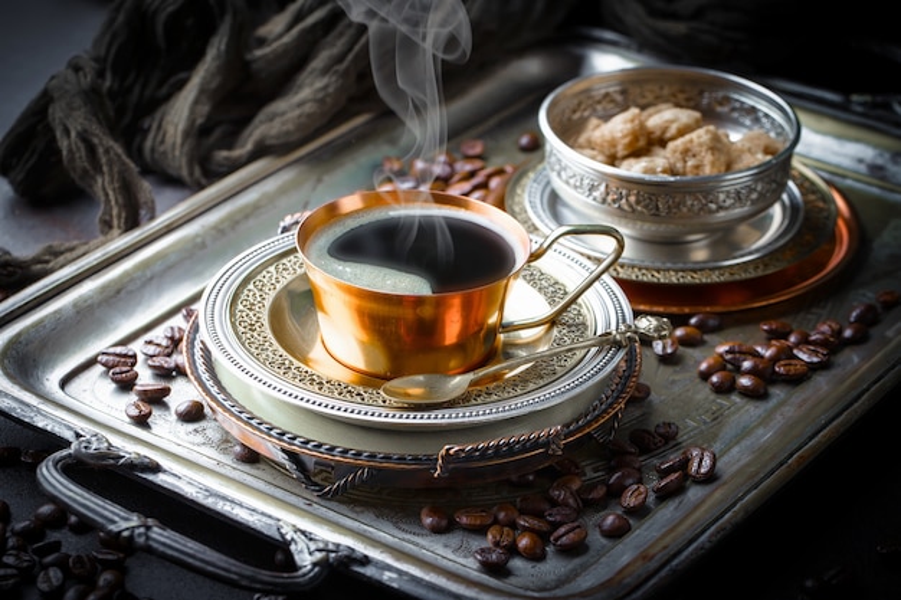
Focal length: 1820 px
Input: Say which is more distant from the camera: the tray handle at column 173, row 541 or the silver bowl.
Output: The silver bowl
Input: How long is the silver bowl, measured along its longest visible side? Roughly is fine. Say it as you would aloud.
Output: Ten centimetres
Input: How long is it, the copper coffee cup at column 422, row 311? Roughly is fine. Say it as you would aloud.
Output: Eleven centimetres
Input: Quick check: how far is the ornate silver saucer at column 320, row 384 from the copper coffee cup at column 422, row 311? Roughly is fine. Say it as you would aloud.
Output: Four centimetres
